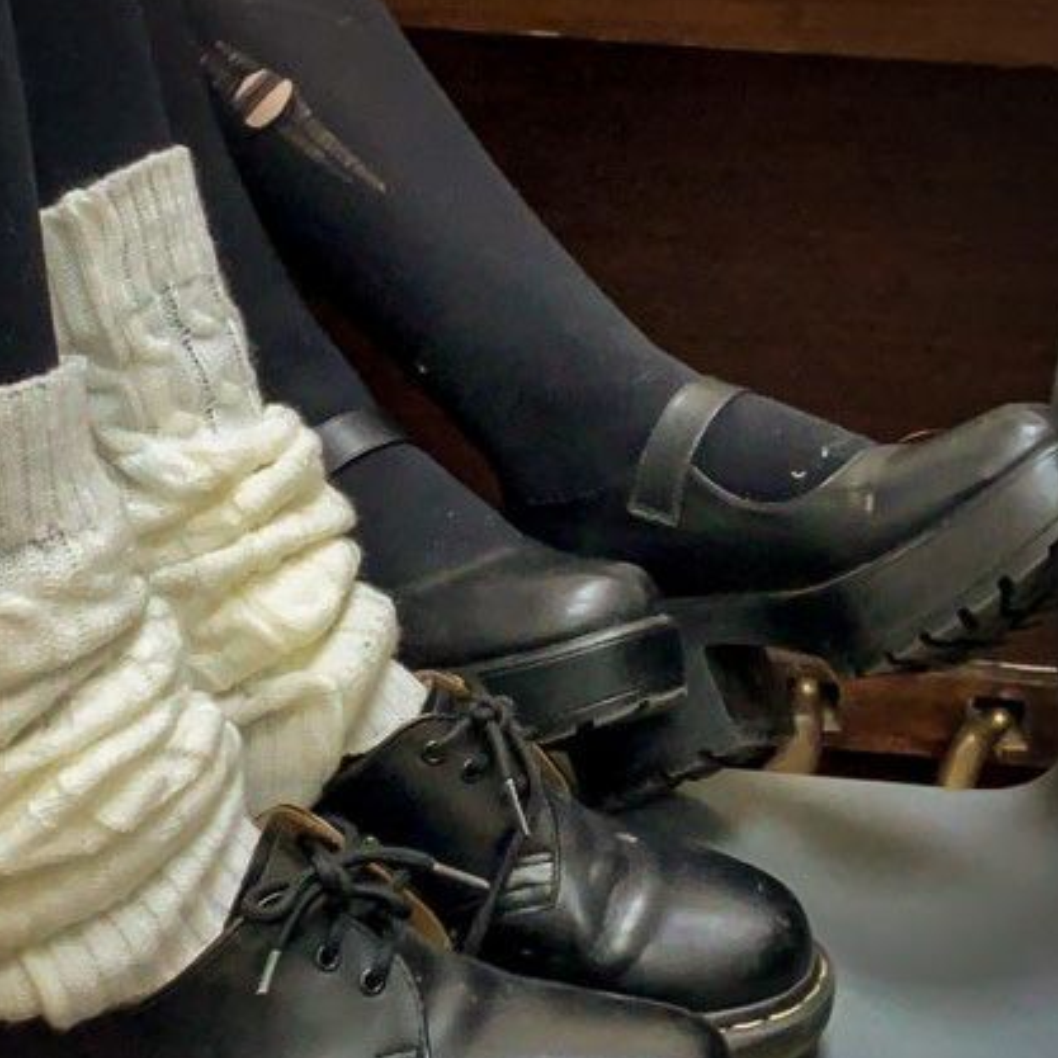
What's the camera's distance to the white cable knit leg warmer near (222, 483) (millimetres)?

about 918 mm

